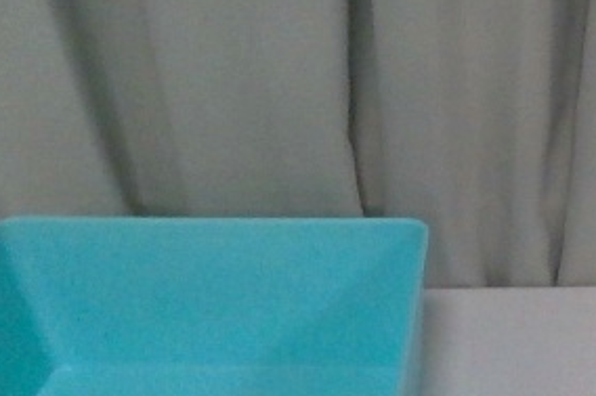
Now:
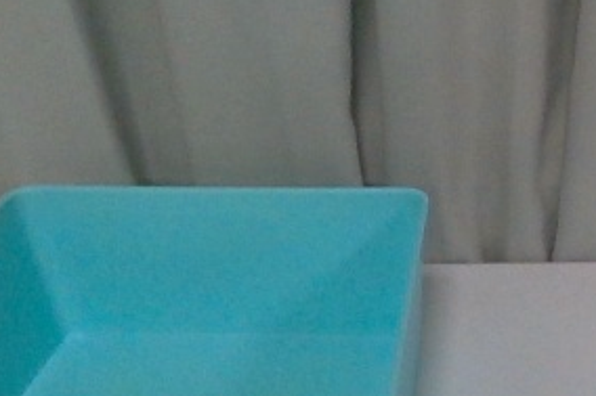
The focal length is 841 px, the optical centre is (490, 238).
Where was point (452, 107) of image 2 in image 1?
[453, 130]
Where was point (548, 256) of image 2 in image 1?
[553, 281]
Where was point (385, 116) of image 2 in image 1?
[384, 139]
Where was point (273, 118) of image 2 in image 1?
[269, 142]
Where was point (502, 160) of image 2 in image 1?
[506, 183]
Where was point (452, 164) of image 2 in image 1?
[454, 188]
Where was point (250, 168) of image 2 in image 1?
[245, 192]
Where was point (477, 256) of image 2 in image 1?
[479, 281]
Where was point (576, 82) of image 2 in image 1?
[582, 105]
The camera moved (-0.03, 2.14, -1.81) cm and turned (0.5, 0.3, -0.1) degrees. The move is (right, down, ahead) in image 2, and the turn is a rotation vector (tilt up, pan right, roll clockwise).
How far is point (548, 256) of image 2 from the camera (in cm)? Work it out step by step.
Match in image 1: (553, 281)
Lens distortion: small
Without the rotation = (553, 281) rotated by (-0.5, -0.3, 0.1) degrees = (549, 288)
Parallax in y = 288 − 256 = 32 px
Pixels from centre = 288 − 238 = 50 px
Depth = (focal length × move down − pixels from centre × move ahead) / parallax = (841 × 2.14 − 50 × (-1.81)) / 32 = (1799.74 − (-90.5)) / 32 = 1890.24 / 32 = 59.1 cm
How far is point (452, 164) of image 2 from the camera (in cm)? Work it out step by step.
Match in image 1: (454, 188)
Lens distortion: small
Without the rotation = (454, 188) rotated by (-0.5, -0.3, 0.1) degrees = (450, 195)
Parallax in y = 195 − 164 = 31 px
Pixels from centre = 195 − 238 = -43 px
Depth = (focal length × move down − pixels from centre × move ahead) / parallax = (841 × 2.14 − (-43) × (-1.81)) / 31 = (1799.74 − 77.83) / 31 = 1721.91 / 31 = 55.5 cm
